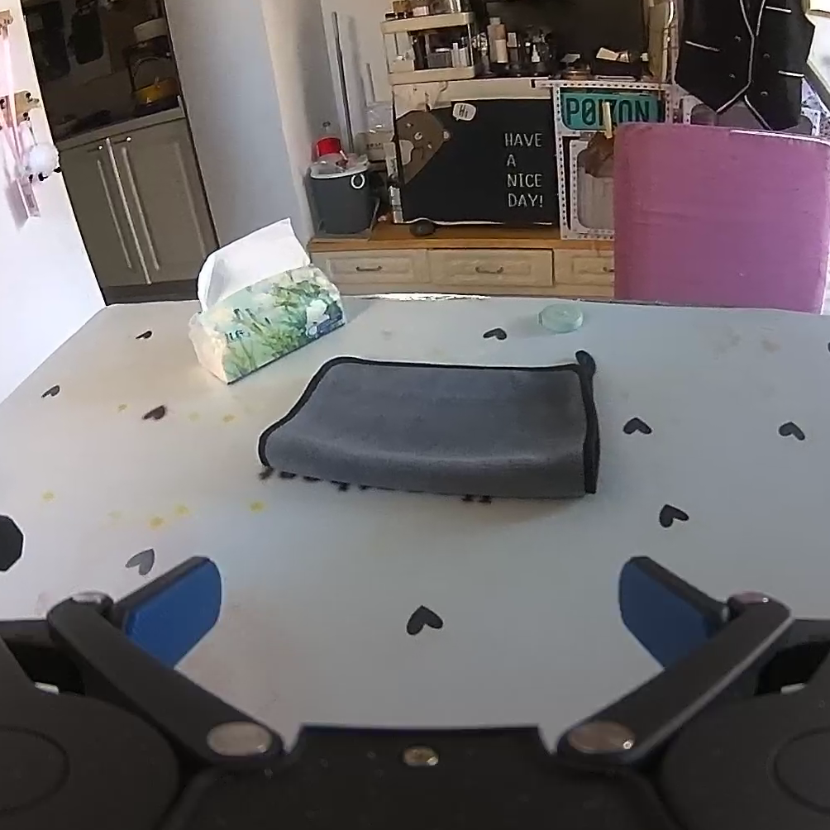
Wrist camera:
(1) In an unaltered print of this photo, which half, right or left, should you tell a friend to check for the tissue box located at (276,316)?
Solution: left
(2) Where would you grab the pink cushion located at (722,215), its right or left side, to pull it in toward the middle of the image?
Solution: left
